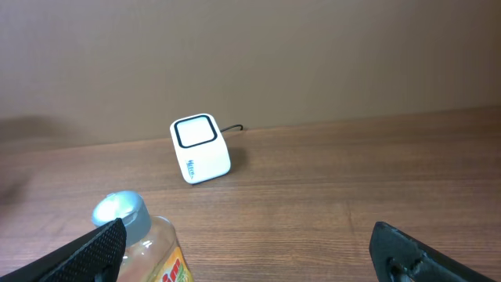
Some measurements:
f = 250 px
Answer false or true: in the wrist camera view, the gripper is to the right of the silver cap at pixel (122, 204).

true

Would the silver cap at pixel (122, 204) be on the right or left hand side of a person facing the camera head-on?

right

Which side of the white scanner do I put my fingers on to slide it closer to the gripper, right or left, in the camera view?

left

After a vertical cut through the gripper's center, which piece, left or right, should I keep to get rid of the white scanner?

right

If the image were rotated 180 degrees, which side would the bottle at pixel (153, 262) be on, right or left?

right

